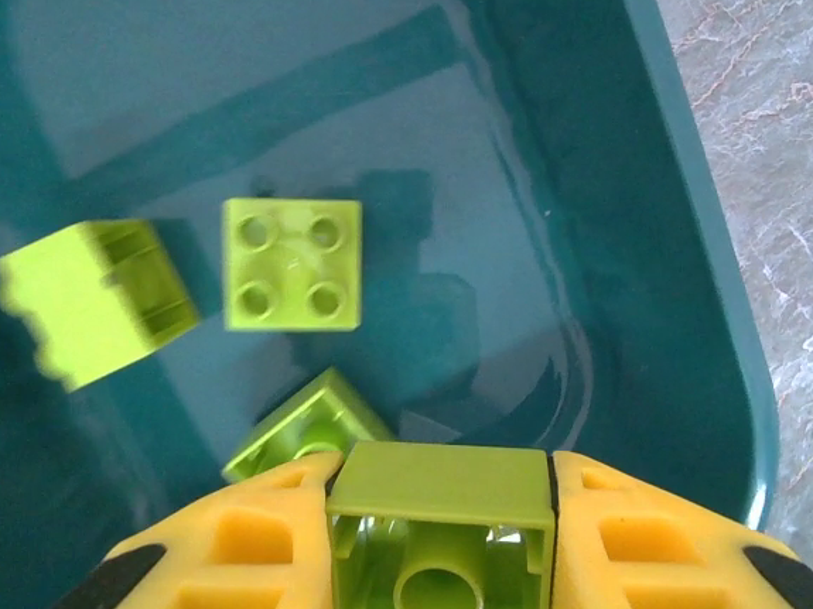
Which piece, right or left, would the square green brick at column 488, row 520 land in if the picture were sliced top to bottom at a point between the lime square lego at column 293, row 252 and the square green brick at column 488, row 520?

Right.

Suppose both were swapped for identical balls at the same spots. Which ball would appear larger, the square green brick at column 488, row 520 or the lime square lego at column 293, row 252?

The square green brick.

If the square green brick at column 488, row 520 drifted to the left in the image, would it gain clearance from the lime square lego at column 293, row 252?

No.

